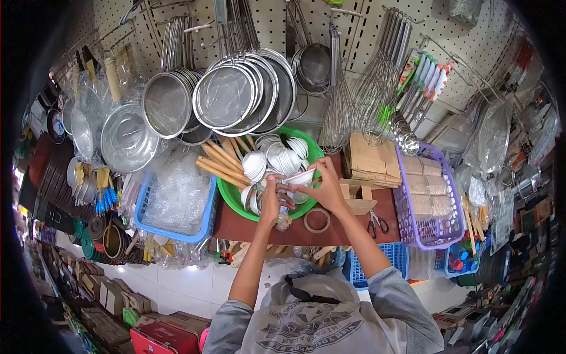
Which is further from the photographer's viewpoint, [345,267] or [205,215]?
[345,267]

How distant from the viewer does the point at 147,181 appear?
51.9cm

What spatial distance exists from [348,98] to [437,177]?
1.803ft

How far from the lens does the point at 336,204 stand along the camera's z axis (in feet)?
1.365

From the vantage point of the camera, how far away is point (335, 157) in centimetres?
73.3

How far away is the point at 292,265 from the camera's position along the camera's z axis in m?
0.933

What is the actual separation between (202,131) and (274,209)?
296mm

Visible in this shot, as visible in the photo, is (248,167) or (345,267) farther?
(345,267)

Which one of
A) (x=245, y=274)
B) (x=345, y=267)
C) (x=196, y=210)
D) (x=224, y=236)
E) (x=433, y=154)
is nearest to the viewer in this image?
(x=245, y=274)

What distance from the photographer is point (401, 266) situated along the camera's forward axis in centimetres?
90.8

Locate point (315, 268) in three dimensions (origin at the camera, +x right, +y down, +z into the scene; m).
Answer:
(0.132, 0.478, 0.879)

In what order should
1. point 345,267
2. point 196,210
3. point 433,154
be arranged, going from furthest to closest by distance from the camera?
1. point 345,267
2. point 433,154
3. point 196,210

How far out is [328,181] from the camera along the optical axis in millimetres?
420

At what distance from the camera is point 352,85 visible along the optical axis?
1.477ft

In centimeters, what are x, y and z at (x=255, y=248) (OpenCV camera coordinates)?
(-8.2, 16.6, 40.0)

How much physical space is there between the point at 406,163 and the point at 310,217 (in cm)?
44.0

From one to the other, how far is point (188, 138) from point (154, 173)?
25.3cm

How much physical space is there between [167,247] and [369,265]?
38.68 inches

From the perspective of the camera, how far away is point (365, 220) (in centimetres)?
62.7

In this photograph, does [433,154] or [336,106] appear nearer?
[336,106]

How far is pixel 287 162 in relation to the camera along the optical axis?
546 mm

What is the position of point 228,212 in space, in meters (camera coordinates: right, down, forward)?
(-0.225, 0.124, 0.622)

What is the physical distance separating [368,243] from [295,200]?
26.9 cm
